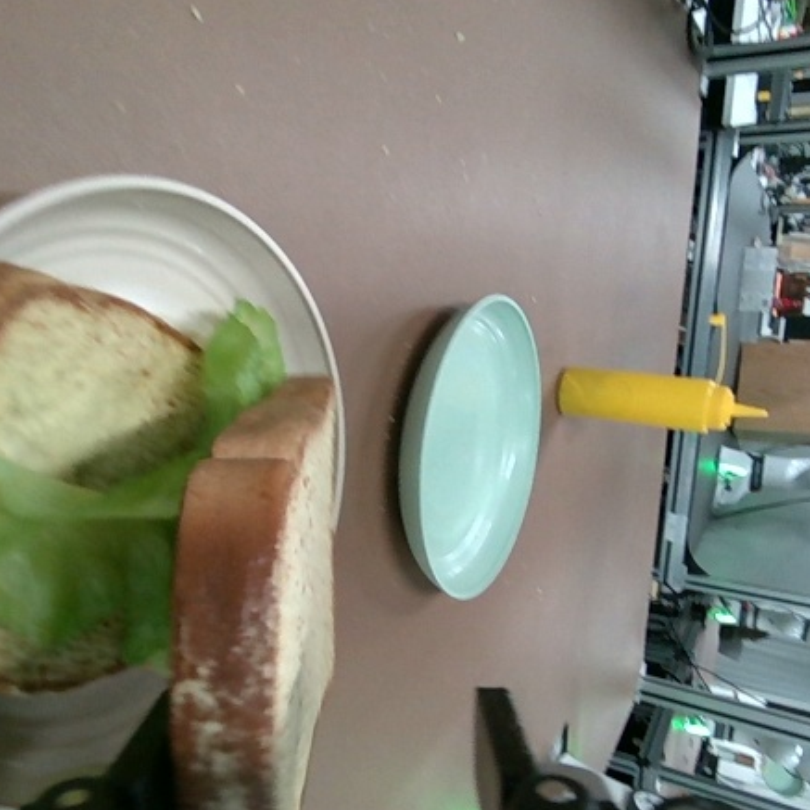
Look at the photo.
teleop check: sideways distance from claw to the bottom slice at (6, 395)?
left 7.6 cm
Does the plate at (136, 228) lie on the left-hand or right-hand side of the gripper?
left
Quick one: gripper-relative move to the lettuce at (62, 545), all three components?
left 7.3 cm, up 3.5 cm, forward 2.6 cm
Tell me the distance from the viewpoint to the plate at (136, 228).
~22.1 cm
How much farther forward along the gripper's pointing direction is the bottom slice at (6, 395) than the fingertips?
~0.7 cm
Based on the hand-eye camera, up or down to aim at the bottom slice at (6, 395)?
up
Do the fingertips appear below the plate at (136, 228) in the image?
yes
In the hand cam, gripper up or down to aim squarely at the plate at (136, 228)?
up
